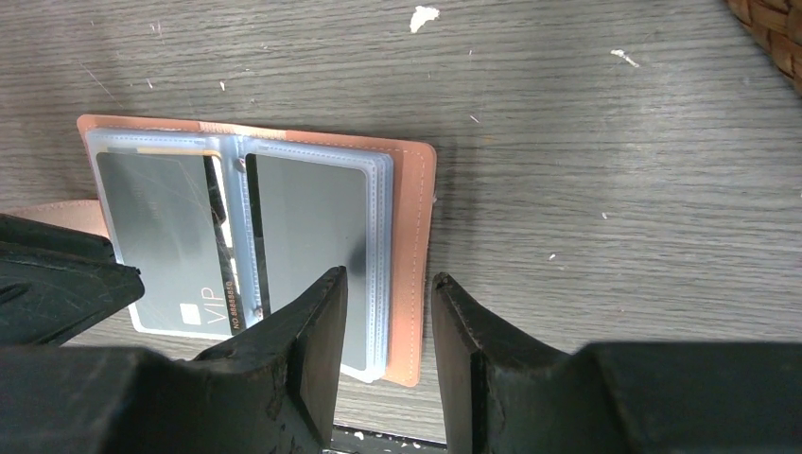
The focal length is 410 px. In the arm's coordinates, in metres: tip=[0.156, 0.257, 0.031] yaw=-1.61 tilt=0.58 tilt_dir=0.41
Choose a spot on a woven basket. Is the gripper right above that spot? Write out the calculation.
Woven basket: at (783, 44)
Where the gripper would land: (396, 268)
Error right in the image ≈ 0.109 m
Error up in the image ≈ 0.078 m
Image right, in the arm's axes = (cos(yaw), sin(yaw)) = (cos(-1.61), sin(-1.61)) = (-0.039, -0.999)
Image up, in the arm's axes = (-sin(yaw), cos(yaw)) = (0.999, -0.039)
Move = error right × image right + error up × image up = 0.109 × (-0.039, -0.999) + 0.078 × (0.999, -0.039) = (0.074, -0.112) m
Goal = tip + move = (0.156, 0.257) + (0.074, -0.112) = (0.230, 0.145) m
Distance to move = √(0.074² + (-0.112)²) = 0.134 m
Lined up (within 0.02 m)? 0.134 ≥ 0.02, so no
